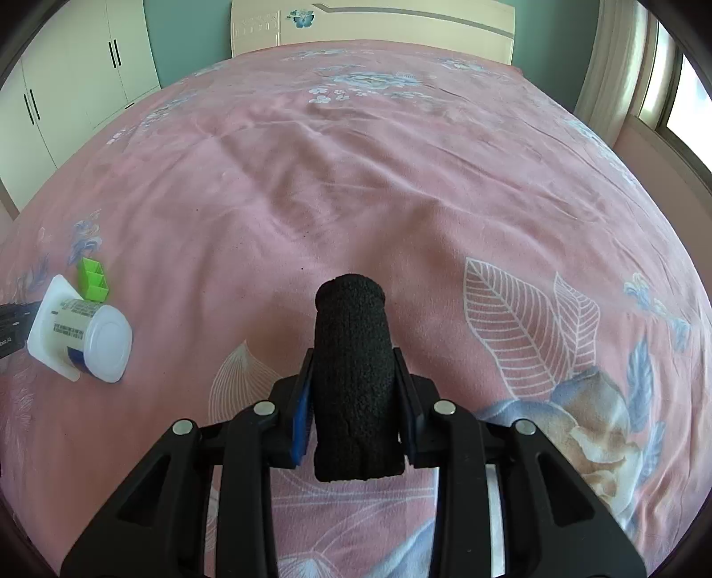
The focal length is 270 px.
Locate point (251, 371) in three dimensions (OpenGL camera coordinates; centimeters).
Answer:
(-5.2, -4.1, -13.0)

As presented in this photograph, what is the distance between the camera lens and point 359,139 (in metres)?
0.257

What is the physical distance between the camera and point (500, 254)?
0.539 ft

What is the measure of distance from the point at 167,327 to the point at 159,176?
23.0 cm

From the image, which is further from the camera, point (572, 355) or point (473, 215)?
point (473, 215)

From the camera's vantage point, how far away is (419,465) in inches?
2.60

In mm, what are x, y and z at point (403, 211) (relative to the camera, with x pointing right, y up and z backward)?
(36, 58, -190)

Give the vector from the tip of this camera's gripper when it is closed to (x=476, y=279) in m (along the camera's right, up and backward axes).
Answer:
(0.073, 0.043, -0.022)

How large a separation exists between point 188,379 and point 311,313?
0.264 feet

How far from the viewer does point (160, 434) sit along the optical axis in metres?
0.105

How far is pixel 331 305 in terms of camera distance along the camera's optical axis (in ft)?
0.378

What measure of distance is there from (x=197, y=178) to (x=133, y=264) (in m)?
0.119

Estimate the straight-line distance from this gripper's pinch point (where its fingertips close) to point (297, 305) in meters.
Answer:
0.050

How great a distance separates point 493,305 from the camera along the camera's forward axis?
0.466 ft

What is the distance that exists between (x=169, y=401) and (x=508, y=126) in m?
0.529

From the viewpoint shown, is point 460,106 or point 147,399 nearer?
point 147,399

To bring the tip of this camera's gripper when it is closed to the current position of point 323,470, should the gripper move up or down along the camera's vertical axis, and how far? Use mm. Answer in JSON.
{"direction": "down", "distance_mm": 23}

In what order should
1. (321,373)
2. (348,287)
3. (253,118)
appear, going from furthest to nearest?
1. (253,118)
2. (348,287)
3. (321,373)

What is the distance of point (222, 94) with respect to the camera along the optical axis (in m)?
0.478

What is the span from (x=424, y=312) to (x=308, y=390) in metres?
0.082

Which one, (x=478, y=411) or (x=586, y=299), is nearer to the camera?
(x=478, y=411)

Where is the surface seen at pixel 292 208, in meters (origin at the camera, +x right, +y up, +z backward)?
(-0.047, 0.064, -0.202)

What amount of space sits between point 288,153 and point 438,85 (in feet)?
1.525

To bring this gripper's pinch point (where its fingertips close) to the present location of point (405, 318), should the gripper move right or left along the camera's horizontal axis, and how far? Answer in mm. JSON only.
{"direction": "right", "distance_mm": 27}

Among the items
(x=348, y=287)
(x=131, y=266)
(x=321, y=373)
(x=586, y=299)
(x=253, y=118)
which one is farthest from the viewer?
(x=253, y=118)

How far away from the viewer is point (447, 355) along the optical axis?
0.133 m

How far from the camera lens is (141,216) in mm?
207
